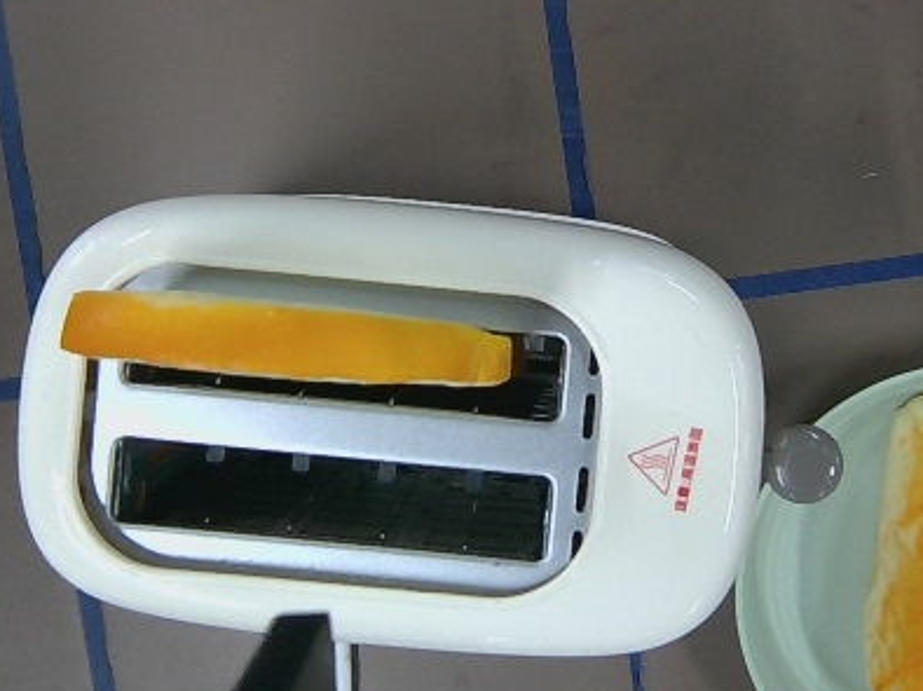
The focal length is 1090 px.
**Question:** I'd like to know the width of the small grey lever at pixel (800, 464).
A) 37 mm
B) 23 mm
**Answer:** B) 23 mm

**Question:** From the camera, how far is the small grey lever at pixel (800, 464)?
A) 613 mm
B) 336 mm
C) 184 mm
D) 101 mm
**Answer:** B) 336 mm

